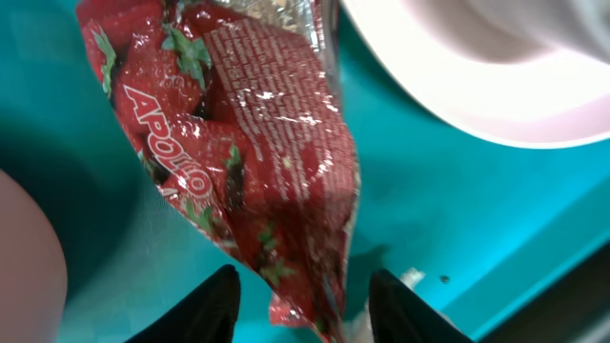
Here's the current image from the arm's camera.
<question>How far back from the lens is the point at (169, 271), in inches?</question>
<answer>4.5 in.</answer>
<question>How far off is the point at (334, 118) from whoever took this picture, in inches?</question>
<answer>3.1 in.</answer>
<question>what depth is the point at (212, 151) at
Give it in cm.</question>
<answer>7.5 cm.</answer>
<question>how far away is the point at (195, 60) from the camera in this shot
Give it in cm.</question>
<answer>6.7 cm.</answer>
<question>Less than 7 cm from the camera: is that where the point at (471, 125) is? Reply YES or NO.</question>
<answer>NO.</answer>
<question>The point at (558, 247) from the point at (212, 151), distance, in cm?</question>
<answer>16.7 cm.</answer>
